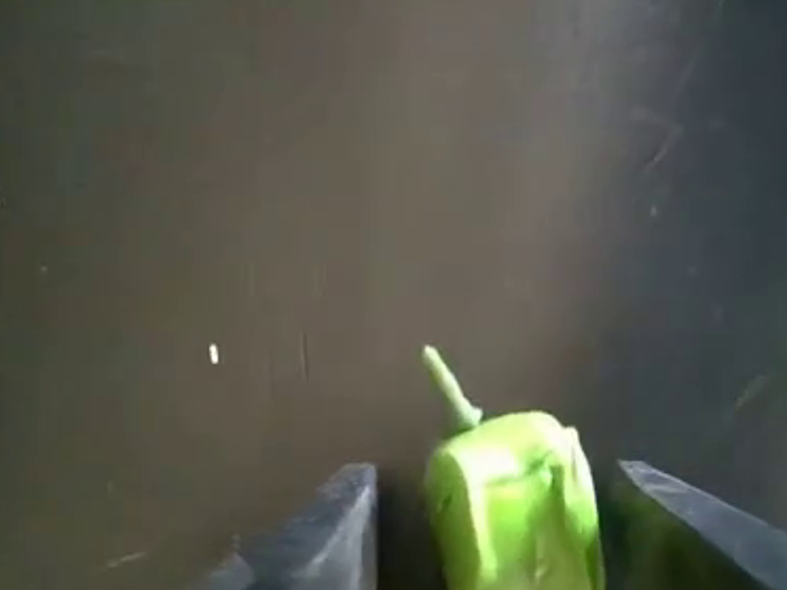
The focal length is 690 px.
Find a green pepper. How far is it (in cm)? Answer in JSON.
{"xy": [506, 474], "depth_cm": 9.8}
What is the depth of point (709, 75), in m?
0.13
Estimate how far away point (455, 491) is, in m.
0.10
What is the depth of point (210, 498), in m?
0.12
